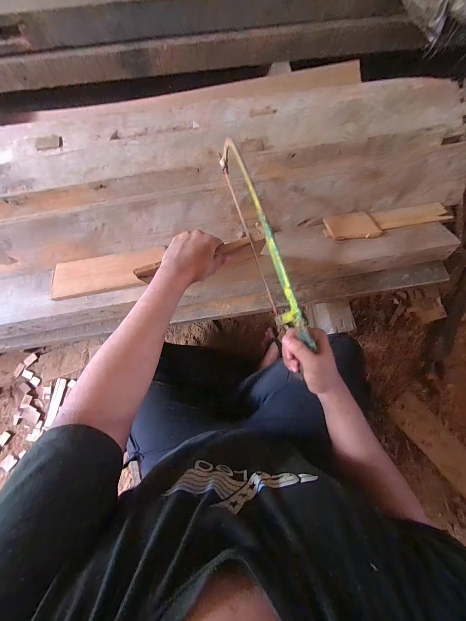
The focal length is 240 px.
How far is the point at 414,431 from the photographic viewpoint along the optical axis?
0.793 m

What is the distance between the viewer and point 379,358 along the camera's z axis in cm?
83.3

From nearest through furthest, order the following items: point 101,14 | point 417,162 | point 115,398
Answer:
1. point 115,398
2. point 417,162
3. point 101,14

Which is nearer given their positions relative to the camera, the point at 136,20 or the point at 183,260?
the point at 183,260

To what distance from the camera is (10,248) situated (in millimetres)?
548

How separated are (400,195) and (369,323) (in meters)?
0.404

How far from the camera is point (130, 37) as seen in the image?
70.5 cm

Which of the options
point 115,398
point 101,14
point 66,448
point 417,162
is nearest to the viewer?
point 66,448

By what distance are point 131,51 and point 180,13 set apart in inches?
7.10

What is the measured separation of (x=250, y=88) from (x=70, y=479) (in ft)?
3.272

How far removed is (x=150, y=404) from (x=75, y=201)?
0.509 metres

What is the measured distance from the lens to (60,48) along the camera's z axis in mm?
702

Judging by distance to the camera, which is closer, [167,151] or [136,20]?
[167,151]

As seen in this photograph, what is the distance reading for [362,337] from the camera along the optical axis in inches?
32.74

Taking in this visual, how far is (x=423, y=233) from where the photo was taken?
576 millimetres

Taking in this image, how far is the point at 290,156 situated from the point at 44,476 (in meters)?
0.690

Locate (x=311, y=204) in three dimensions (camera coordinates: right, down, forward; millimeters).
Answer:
(193, -261, 585)

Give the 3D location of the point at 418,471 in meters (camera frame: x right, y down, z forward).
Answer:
(0.611, 0.528, 0.782)

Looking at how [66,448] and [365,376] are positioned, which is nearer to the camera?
[66,448]

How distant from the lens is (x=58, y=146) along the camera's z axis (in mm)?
652

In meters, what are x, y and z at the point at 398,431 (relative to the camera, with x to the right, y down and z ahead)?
(0.548, 0.401, 0.789)

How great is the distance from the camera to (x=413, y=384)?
0.793 metres

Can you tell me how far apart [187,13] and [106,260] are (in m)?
0.756
